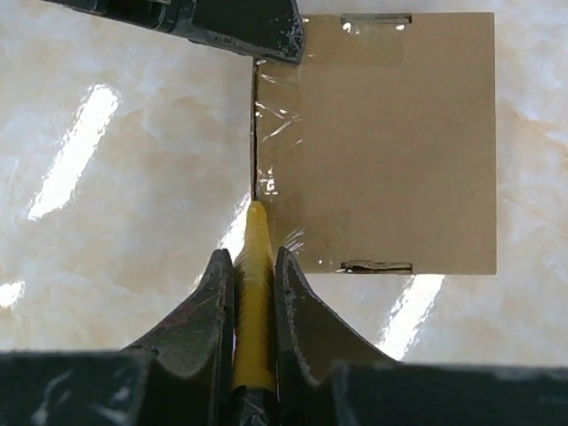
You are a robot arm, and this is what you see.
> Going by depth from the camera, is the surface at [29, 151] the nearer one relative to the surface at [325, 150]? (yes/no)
No
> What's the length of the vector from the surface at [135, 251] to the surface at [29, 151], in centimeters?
Roughly 8.3 centimeters
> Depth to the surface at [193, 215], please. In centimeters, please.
Roughly 25.9 centimeters
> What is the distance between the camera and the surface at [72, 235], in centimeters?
Roughly 26.0 centimeters
